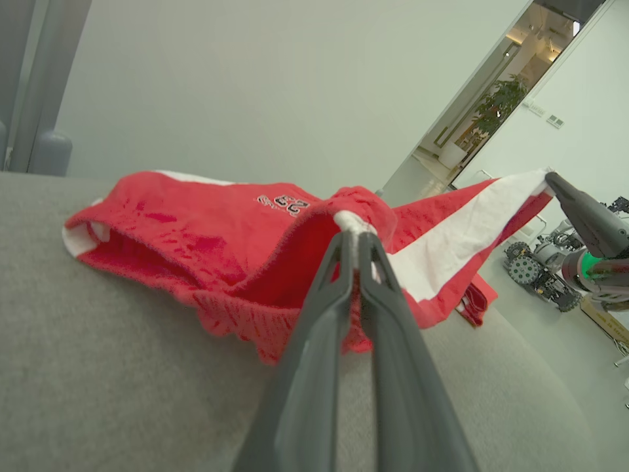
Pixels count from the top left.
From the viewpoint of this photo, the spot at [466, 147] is 395.8 centimeters away.
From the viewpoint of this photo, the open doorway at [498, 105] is 363.4 centimeters away.
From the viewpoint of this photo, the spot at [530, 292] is 231.0 centimeters away.
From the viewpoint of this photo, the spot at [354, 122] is 79.9 centimeters away.
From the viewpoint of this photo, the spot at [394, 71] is 74.6 centimeters away.
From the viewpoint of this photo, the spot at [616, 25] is 265.3 centimeters away.
